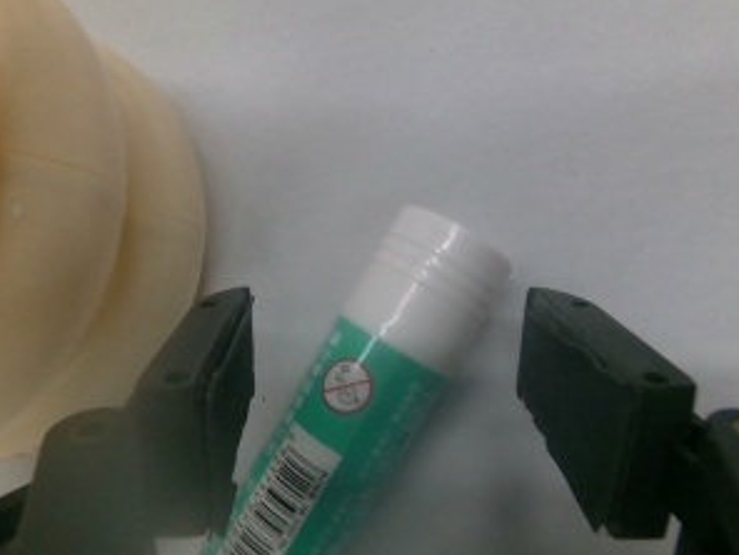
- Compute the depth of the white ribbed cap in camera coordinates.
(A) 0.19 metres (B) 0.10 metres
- (B)
